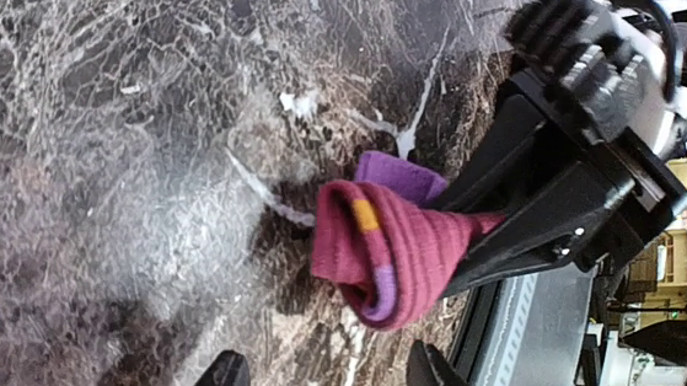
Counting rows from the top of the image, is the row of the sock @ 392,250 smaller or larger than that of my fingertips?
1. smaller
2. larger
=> 1. smaller
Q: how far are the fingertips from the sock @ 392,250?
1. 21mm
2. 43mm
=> 2. 43mm
